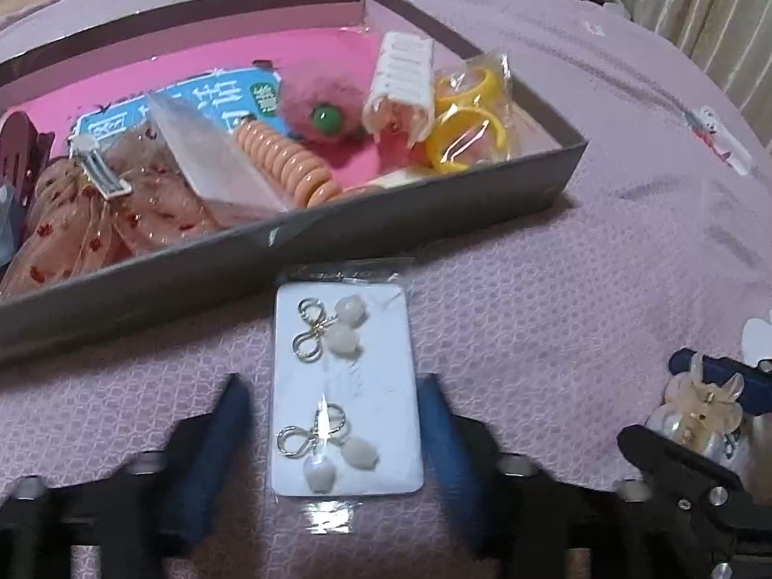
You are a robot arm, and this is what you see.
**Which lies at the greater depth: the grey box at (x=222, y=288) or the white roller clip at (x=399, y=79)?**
The white roller clip is the more distant one.

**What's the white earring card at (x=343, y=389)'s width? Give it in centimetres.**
Just about 3.8cm.

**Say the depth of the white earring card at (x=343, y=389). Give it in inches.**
About 4.2in from the camera.

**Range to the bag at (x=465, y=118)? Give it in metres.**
About 0.166m.

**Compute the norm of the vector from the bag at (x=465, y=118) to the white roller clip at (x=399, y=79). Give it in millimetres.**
~34mm

